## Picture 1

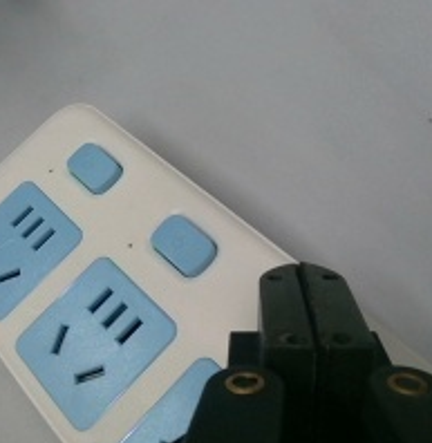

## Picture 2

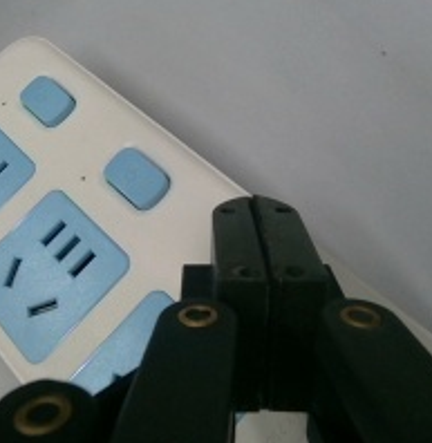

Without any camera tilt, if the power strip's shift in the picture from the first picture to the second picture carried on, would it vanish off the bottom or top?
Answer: Top
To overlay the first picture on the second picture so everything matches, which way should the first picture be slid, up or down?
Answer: Up
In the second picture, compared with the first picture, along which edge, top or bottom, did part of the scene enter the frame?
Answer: Bottom
